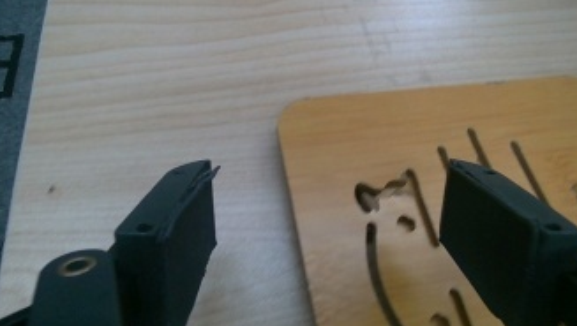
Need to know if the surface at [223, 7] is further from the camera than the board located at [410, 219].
Yes.
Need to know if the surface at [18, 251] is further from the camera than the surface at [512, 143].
No.
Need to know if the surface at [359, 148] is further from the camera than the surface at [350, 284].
Yes.
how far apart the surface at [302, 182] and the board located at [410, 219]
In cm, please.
4.0cm.
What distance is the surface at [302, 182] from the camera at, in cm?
13.7cm.
